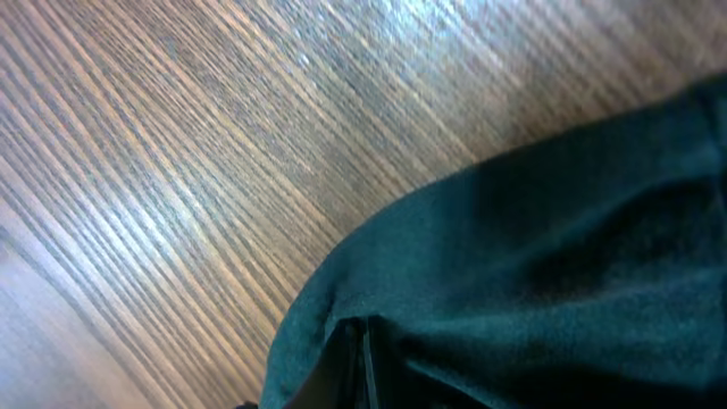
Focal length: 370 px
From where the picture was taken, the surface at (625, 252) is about 2.7 inches away.
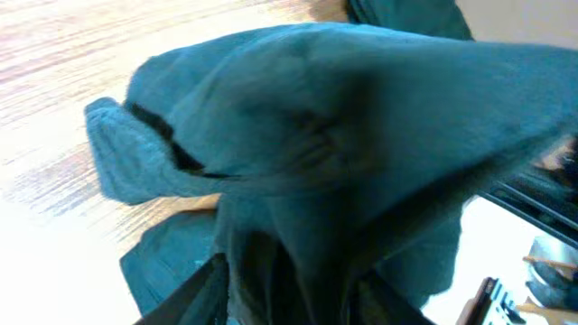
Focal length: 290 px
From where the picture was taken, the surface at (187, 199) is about 13.1 inches away.
